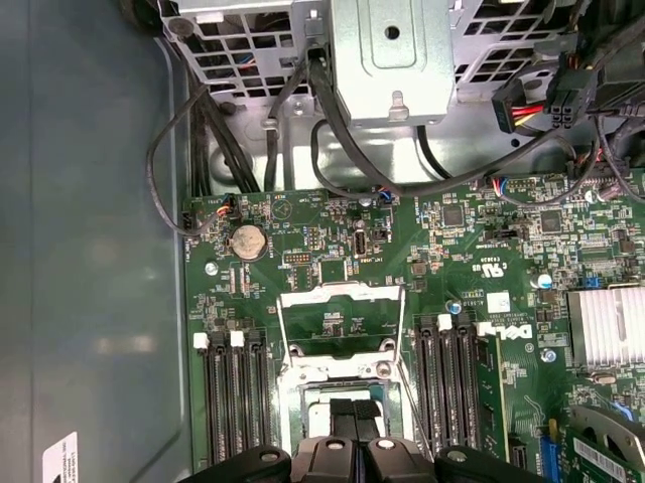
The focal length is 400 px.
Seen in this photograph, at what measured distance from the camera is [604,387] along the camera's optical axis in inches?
9.00

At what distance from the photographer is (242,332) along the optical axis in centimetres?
22.0

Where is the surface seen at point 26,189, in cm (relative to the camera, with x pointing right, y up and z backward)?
(-9.0, 1.7, -12.0)

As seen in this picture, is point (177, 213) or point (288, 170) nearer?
point (177, 213)

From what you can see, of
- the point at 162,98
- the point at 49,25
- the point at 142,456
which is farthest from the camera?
the point at 162,98

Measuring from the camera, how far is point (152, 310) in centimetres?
20.0

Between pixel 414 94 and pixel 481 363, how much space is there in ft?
0.488

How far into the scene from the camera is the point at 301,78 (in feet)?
0.734

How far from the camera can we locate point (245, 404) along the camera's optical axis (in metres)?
0.230

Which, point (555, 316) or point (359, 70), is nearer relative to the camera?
point (359, 70)

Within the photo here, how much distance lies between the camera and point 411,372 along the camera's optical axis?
0.231 m

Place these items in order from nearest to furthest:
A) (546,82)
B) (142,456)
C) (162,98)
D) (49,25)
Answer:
(49,25) → (142,456) → (162,98) → (546,82)

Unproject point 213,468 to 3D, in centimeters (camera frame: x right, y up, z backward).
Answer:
(-2.5, -5.0, -9.0)

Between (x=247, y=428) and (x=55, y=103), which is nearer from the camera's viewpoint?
(x=55, y=103)

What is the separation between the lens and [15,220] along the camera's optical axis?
11.4cm

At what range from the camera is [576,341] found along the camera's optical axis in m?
0.226

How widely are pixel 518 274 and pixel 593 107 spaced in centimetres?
9.6

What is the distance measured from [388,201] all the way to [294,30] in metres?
0.100

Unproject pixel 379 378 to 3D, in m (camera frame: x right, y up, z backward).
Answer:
(0.032, -0.075, -0.227)

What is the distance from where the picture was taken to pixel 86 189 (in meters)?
0.151

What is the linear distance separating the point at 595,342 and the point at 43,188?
0.268 m

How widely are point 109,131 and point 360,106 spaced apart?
0.354ft

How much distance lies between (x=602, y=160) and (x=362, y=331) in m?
0.175
